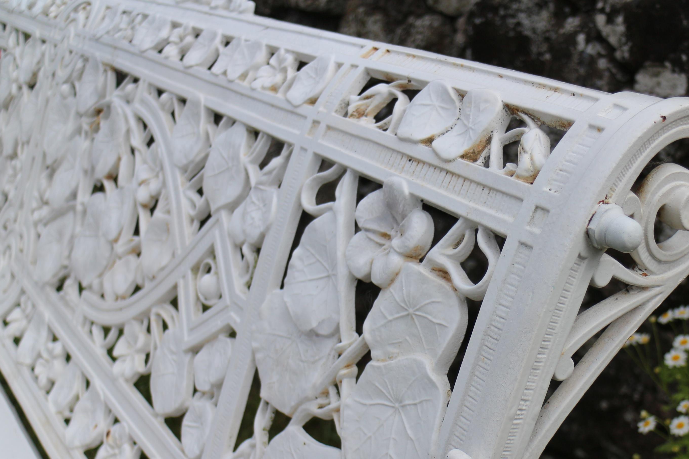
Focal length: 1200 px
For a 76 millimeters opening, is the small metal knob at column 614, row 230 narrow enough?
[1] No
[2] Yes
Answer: [2]
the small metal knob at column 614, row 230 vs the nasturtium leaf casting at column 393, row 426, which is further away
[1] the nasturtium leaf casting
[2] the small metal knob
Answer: [1]
